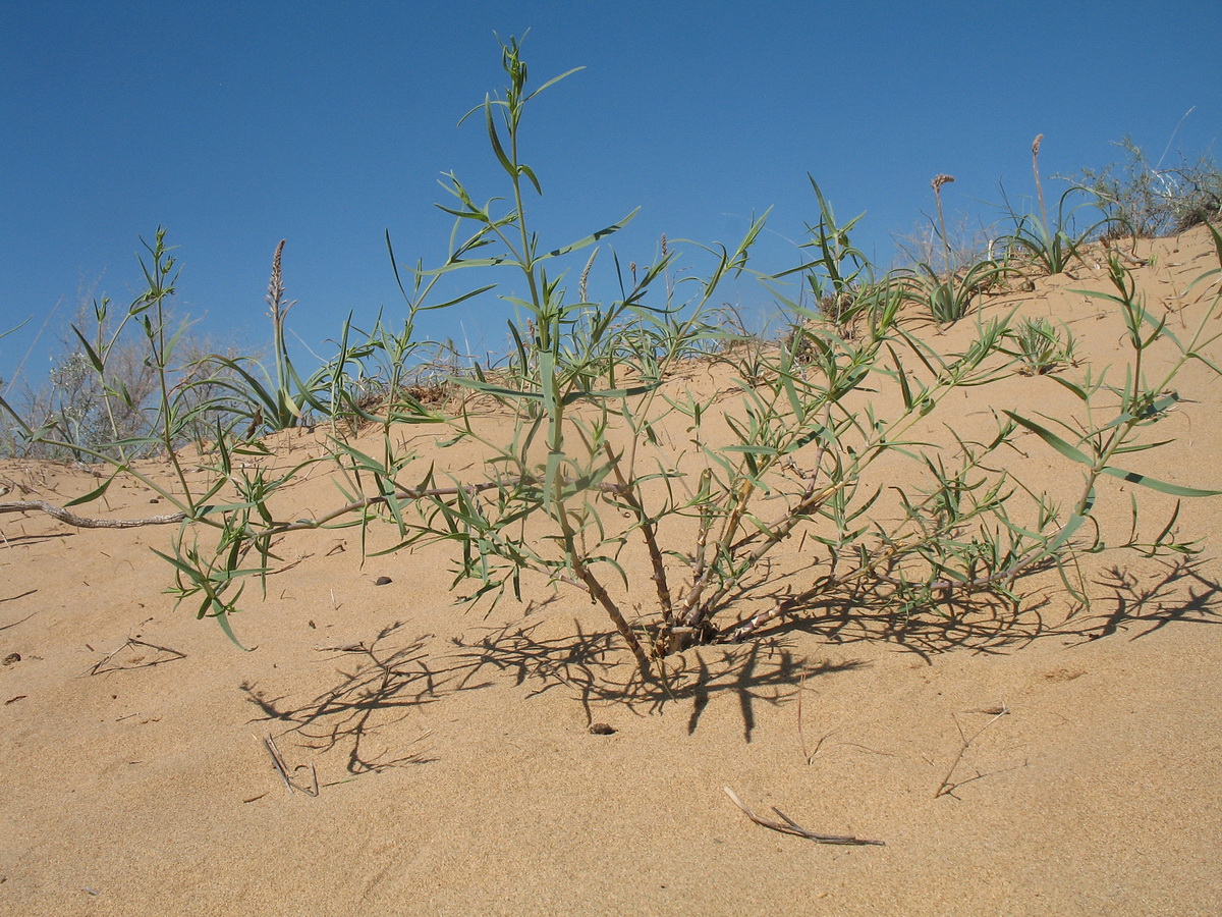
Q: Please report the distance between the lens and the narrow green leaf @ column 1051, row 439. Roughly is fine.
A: About 67 centimeters from the camera.
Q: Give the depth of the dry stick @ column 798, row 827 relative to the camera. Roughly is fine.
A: Estimated at 63 centimeters.
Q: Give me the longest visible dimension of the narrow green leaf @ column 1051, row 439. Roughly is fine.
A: 7 centimeters or so.
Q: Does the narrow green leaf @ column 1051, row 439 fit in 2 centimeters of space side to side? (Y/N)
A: Y
